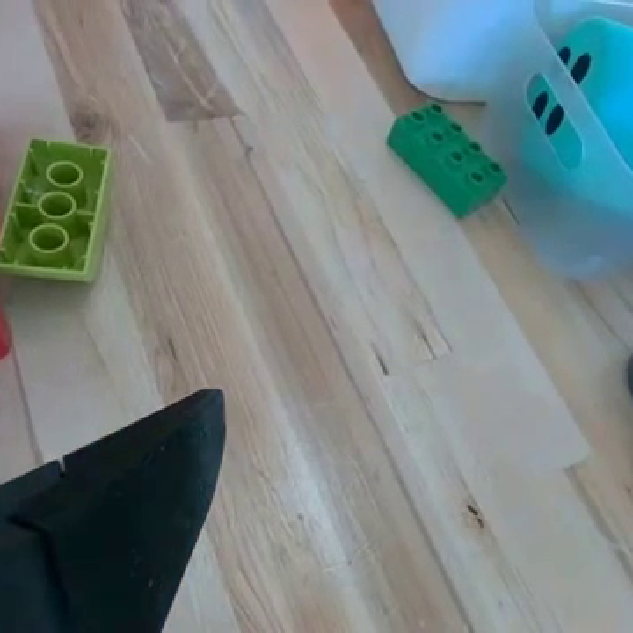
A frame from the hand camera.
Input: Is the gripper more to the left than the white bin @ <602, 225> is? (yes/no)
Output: Yes.
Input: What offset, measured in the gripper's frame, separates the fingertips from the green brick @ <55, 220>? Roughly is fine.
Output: 138 millimeters left, 14 millimeters up and 124 millimeters forward.
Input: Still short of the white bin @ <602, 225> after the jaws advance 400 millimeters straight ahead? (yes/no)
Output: No.
